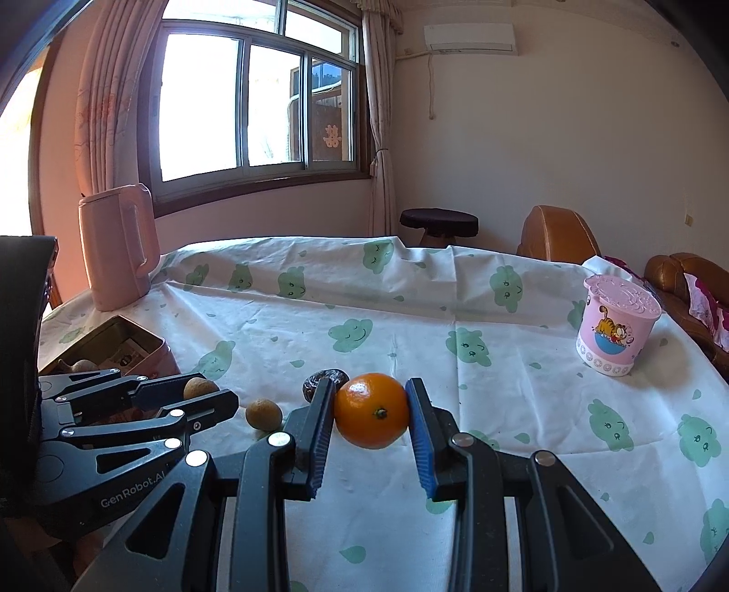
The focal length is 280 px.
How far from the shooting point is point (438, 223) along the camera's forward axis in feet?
5.992

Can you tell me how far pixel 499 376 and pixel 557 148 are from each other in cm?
232.0

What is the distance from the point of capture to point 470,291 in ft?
1.070

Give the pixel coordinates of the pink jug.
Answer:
[119,246]

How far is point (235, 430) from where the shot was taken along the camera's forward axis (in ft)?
0.595

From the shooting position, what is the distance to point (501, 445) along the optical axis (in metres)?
0.165

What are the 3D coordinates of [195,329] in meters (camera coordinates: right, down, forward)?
(-0.211, 0.019, 0.297)

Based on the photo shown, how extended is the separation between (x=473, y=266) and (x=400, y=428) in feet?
0.960

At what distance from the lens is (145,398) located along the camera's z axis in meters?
0.125

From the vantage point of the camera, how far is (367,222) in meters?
2.307

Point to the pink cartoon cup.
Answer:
(615, 330)

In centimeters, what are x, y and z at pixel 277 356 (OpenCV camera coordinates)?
(-8.8, 4.1, 26.2)

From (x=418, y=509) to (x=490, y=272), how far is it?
292 mm

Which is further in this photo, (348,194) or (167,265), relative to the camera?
(348,194)

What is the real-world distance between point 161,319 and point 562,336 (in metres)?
0.537

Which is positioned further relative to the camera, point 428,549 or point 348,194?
point 348,194

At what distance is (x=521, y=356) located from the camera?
0.837 feet

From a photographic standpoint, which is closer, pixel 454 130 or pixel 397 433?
pixel 397 433

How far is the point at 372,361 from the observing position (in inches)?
10.03
